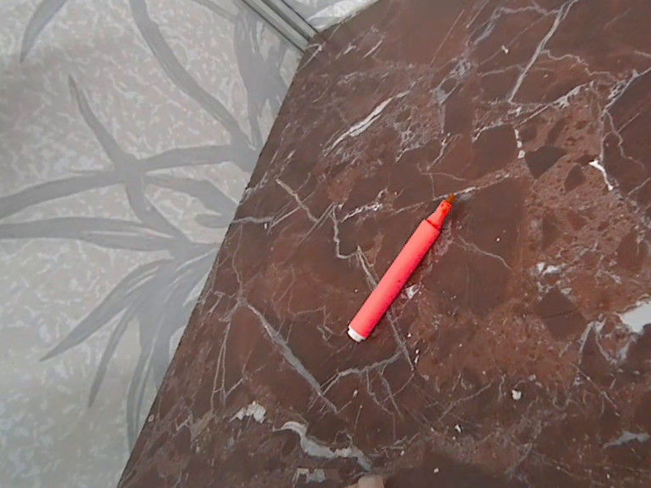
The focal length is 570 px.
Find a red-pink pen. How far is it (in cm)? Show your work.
Position in the image: (389, 285)
Endpoints: (352, 339), (453, 195)
Size in the image = √((453 − 352)² + (339 − 195)²) = 176 px
Real size ≈ 12.4 cm
Distance from the camera = focal length × real size ÷ size in the image = 570 × 12.4 ÷ 176 = 40.2 cm
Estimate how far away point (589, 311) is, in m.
0.31
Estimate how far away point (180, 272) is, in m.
0.74
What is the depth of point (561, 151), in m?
0.37
